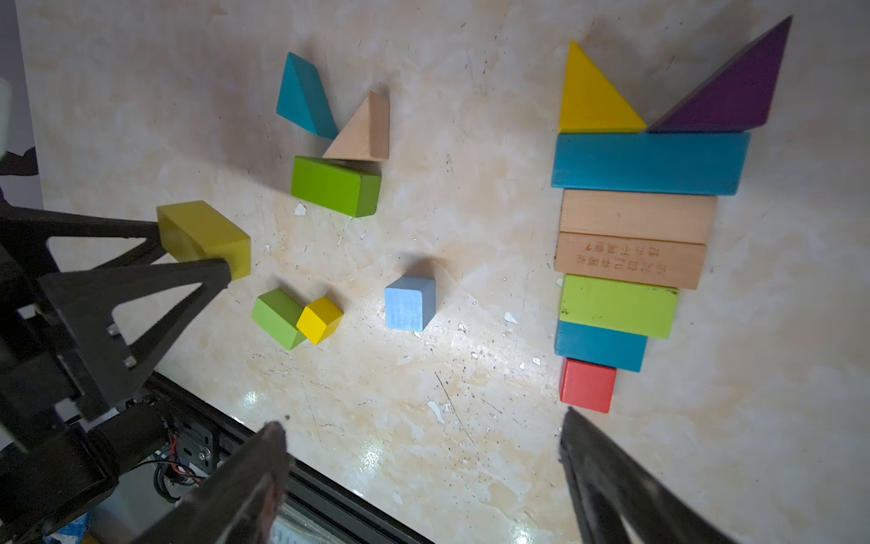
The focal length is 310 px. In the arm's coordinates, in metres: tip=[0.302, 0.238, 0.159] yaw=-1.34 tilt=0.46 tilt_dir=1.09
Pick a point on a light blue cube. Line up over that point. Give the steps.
Light blue cube: at (409, 295)
Where the gripper would land: (495, 302)
Offset right in the image ≈ -0.058 m
Offset up in the image ≈ 0.006 m
Image right, in the arm's axes = (cos(yaw), sin(yaw)) = (cos(-1.34), sin(-1.34)) = (0.229, -0.973)
Image up, in the arm's axes = (-sin(yaw), cos(yaw)) = (0.973, 0.229)
Move = offset right × image right + offset up × image up = -0.058 × (0.229, -0.973) + 0.006 × (0.973, 0.229) = (-0.007, 0.058) m
Target = tip + move = (0.302, 0.238) + (-0.007, 0.058) = (0.295, 0.296) m
Length of the move = √((-0.007)² + 0.058²) = 0.058 m
Lined up already (within 0.02 m)? 0.058 ≥ 0.02, so no
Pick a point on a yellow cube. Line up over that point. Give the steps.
Yellow cube: at (197, 235)
Where the gripper would land: (495, 302)
Offset right in the image ≈ -0.174 m
Offset up in the image ≈ 0.048 m
Image right, in the arm's axes = (cos(yaw), sin(yaw)) = (cos(-1.34), sin(-1.34)) = (0.229, -0.973)
Image up, in the arm's axes = (-sin(yaw), cos(yaw)) = (0.973, 0.229)
Move = offset right × image right + offset up × image up = -0.174 × (0.229, -0.973) + 0.048 × (0.973, 0.229) = (0.007, 0.180) m
Target = tip + move = (0.302, 0.238) + (0.007, 0.180) = (0.309, 0.418) m
Length of the move = √(0.007² + 0.180²) = 0.180 m
Lined up already (within 0.02 m)? 0.180 ≥ 0.02, so no
